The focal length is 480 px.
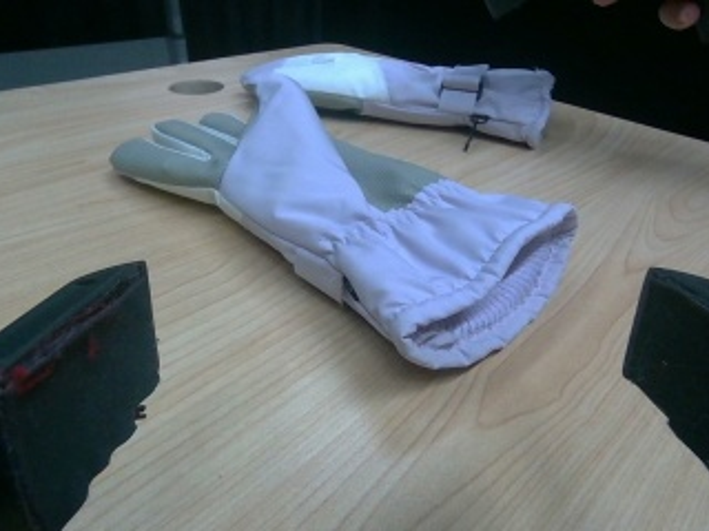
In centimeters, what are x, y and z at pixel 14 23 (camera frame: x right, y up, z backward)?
(-61.9, 44.1, -85.6)

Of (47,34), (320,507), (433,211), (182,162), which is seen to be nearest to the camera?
(320,507)

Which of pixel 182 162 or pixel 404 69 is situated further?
pixel 404 69

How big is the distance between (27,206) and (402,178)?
0.198 metres

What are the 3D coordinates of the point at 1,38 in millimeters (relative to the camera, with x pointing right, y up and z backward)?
(-642, 413, -855)

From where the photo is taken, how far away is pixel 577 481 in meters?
0.142

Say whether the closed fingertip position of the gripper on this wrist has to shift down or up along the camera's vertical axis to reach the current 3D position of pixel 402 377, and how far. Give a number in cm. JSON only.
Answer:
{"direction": "down", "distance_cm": 3.2}

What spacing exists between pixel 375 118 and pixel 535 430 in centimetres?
29.9

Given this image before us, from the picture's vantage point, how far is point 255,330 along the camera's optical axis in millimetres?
185

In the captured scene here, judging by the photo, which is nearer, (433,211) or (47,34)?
(433,211)

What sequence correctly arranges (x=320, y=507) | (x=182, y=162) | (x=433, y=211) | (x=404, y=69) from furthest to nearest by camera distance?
(x=404, y=69) → (x=182, y=162) → (x=433, y=211) → (x=320, y=507)

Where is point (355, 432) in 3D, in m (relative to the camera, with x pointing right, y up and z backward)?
(0.000, -0.052, -0.151)

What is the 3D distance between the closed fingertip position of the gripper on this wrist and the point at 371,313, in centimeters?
5.4

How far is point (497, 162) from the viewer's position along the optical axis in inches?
13.18

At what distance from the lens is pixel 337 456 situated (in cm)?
14.4

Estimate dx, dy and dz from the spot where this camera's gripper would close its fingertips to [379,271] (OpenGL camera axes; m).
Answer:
(0.001, 0.006, -0.056)

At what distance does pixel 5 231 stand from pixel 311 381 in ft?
0.585

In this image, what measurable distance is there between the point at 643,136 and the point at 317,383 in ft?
1.196

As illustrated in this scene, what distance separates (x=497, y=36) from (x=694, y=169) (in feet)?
1.026

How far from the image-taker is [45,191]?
26.6cm

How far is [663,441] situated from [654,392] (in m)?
0.092

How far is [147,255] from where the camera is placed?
222 millimetres

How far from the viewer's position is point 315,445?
146 mm

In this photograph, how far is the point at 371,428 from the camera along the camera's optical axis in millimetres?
153

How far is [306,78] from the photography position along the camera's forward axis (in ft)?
1.227

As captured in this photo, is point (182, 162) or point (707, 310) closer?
point (707, 310)

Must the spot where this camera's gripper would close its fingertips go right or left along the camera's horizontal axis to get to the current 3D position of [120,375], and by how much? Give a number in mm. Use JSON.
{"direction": "left", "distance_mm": 45}
